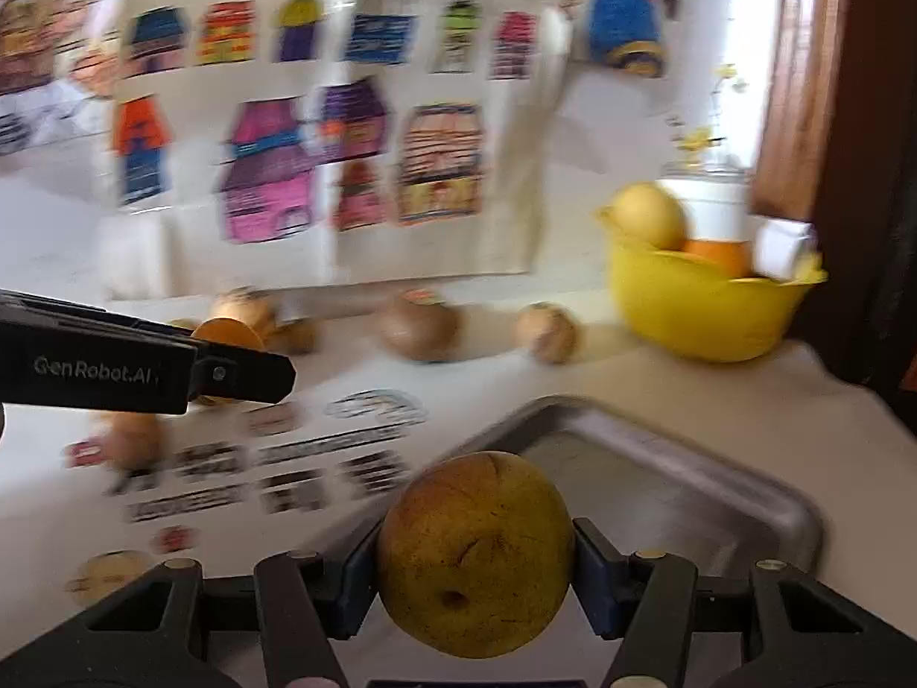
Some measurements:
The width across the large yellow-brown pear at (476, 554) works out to 4.1 centimetres.
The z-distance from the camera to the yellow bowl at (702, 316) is 40.3 centimetres.
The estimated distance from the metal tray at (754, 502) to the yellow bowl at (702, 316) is 16.6 centimetres.
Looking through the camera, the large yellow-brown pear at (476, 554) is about 10.5 centimetres away.
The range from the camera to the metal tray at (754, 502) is 29.4 centimetres.
